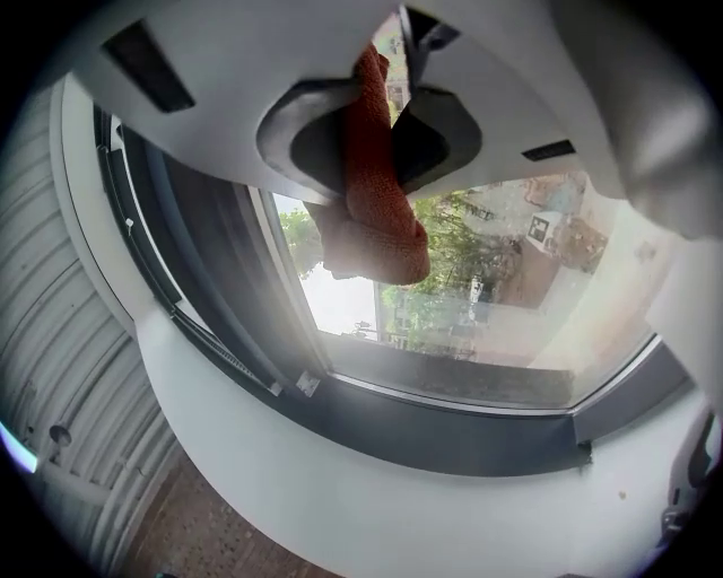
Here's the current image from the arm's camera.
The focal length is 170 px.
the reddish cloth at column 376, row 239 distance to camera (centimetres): 8.3
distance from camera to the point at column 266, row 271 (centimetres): 19.2
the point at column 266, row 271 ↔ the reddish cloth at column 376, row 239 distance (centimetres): 16.6
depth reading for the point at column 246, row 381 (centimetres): 36.8
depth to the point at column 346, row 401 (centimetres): 31.1
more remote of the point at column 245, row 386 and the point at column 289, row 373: point at column 245, row 386
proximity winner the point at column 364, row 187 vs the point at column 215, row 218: point at column 364, row 187
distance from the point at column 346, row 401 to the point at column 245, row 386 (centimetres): 29.0
